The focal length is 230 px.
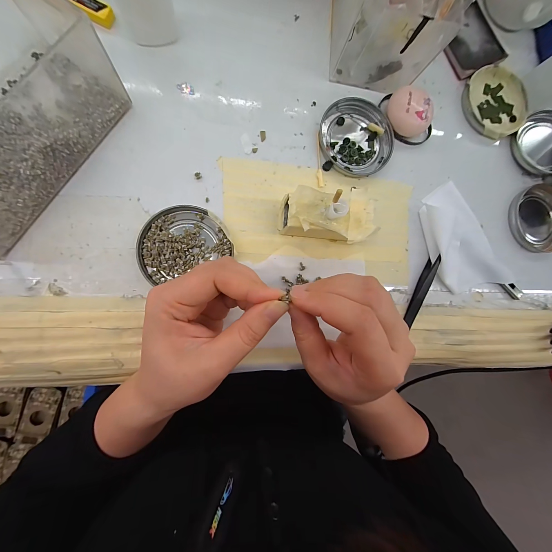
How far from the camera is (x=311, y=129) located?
0.786 feet

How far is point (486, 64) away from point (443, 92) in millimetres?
59

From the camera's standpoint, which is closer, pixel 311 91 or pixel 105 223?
pixel 105 223

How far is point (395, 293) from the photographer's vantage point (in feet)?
0.81

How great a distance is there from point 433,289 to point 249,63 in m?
0.30

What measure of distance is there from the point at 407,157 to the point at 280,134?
144mm

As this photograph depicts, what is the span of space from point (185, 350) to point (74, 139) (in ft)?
0.63

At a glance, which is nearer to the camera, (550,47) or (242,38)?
(242,38)

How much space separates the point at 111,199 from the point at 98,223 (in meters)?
0.02

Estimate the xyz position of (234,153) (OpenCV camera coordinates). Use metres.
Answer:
(-0.040, -0.118, 0.226)

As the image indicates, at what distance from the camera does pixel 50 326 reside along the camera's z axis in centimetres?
18.9

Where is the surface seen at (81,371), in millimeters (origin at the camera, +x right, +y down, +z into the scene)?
(-161, 79, 194)

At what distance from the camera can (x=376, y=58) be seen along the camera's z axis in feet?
0.75

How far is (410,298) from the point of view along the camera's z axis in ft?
0.82

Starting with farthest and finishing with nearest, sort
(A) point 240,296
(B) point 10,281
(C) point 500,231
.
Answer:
(C) point 500,231 > (B) point 10,281 > (A) point 240,296

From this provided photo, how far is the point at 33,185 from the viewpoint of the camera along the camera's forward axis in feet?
0.59

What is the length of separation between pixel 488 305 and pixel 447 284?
6.0 centimetres

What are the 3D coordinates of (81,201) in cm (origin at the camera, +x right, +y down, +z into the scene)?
(-16.8, -6.5, 20.3)

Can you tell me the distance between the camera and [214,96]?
22.6cm

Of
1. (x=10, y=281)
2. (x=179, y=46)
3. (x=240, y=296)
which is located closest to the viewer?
(x=240, y=296)

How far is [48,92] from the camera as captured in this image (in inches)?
7.79

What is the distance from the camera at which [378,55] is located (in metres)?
0.23

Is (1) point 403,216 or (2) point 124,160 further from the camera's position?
(1) point 403,216
